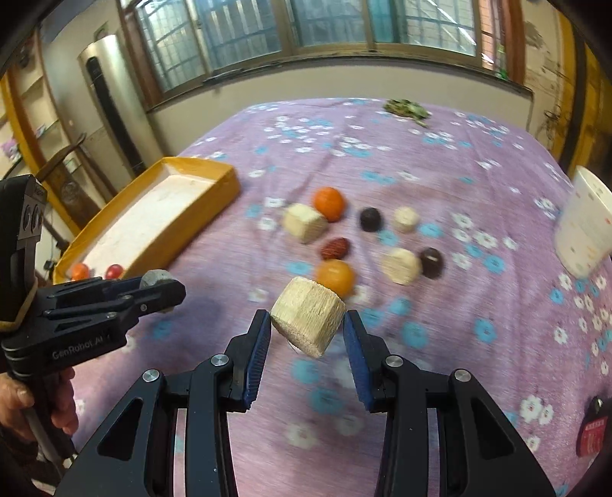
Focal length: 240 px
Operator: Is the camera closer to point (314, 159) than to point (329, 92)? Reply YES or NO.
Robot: YES.
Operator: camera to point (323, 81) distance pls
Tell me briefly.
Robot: The depth at point (323, 81) is 39.7 in.
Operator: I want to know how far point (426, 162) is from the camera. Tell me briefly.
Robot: Point (426, 162) appears at a camera distance of 11.5 in.
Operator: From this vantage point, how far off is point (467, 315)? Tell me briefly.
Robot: Point (467, 315) sits 6.0 in from the camera.
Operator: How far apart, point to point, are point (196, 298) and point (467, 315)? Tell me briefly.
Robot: The distance from point (196, 298) to point (467, 315) is 9.6 in.
